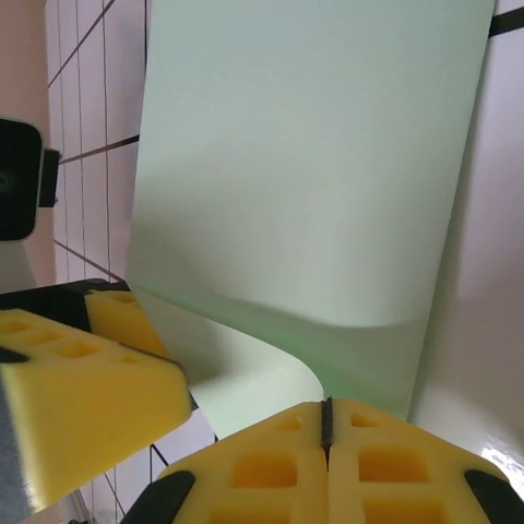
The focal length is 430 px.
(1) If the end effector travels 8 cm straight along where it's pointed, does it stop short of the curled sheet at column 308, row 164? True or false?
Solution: false
